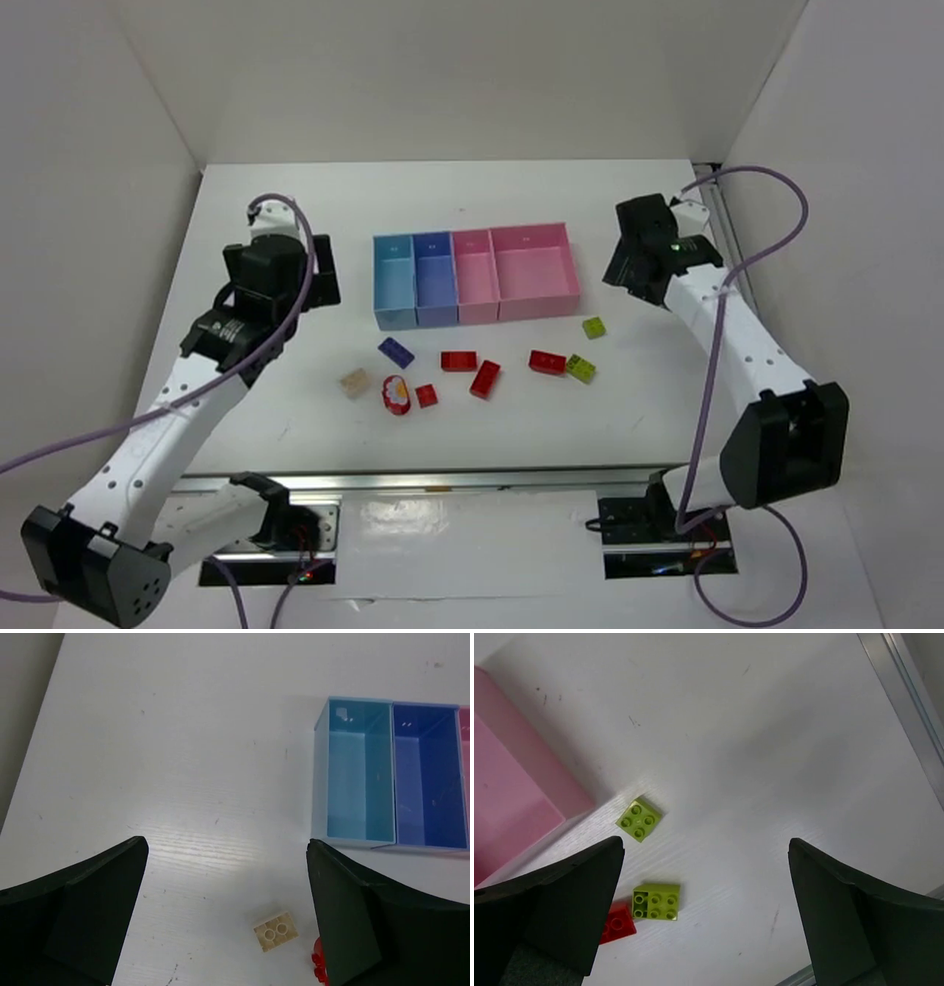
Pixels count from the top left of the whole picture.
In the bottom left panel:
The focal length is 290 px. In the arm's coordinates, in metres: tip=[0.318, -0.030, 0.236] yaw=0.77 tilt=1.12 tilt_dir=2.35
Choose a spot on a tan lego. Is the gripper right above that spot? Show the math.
Tan lego: at (274, 930)
Going straight down, the gripper lands at: (232, 867)
Error right in the image ≈ 0.051 m
Error up in the image ≈ -0.073 m
Image right, in the arm's axes = (cos(yaw), sin(yaw)) = (cos(0.77), sin(0.77)) = (0.718, 0.696)
Image up, in the arm's axes = (-sin(yaw), cos(yaw)) = (-0.696, 0.718)
Move = error right · image right + error up · image up = 0.051 · (0.718, 0.696) + (-0.073) · (-0.696, 0.718) = (0.087, -0.017) m
Target = tip + move = (0.318, -0.030) + (0.087, -0.017) = (0.405, -0.047) m
Length of the move = √(0.087² + (-0.017)²) = 0.089 m
Lined up (within 0.02 m)? 0.089 ≥ 0.02, so no
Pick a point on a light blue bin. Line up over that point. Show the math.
Light blue bin: at (320, 779)
Going straight down, the gripper lands at: (232, 867)
Error right in the image ≈ 0.107 m
Error up in the image ≈ 0.103 m
Image right, in the arm's axes = (cos(yaw), sin(yaw)) = (cos(0.77), sin(0.77)) = (0.718, 0.696)
Image up, in the arm's axes = (-sin(yaw), cos(yaw)) = (-0.696, 0.718)
Move = error right · image right + error up · image up = 0.107 · (0.718, 0.696) + 0.103 · (-0.696, 0.718) = (0.005, 0.148) m
Target = tip + move = (0.318, -0.030) + (0.005, 0.148) = (0.323, 0.118) m
Length of the move = √(0.005² + 0.148²) = 0.148 m
Already lined up (within 0.02 m)? 0.148 ≥ 0.02, so no
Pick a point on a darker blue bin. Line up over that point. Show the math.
Darker blue bin: at (430, 765)
Going straight down, the gripper lands at: (232, 867)
Error right in the image ≈ 0.253 m
Error up in the image ≈ 0.127 m
Image right, in the arm's axes = (cos(yaw), sin(yaw)) = (cos(0.77), sin(0.77)) = (0.718, 0.696)
Image up, in the arm's axes = (-sin(yaw), cos(yaw)) = (-0.696, 0.718)
Move = error right · image right + error up · image up = 0.253 · (0.718, 0.696) + 0.127 · (-0.696, 0.718) = (0.093, 0.267) m
Target = tip + move = (0.318, -0.030) + (0.093, 0.267) = (0.411, 0.237) m
Length of the move = √(0.093² + 0.267²) = 0.283 m
Already lined up (within 0.02 m)? 0.283 ≥ 0.02, so no
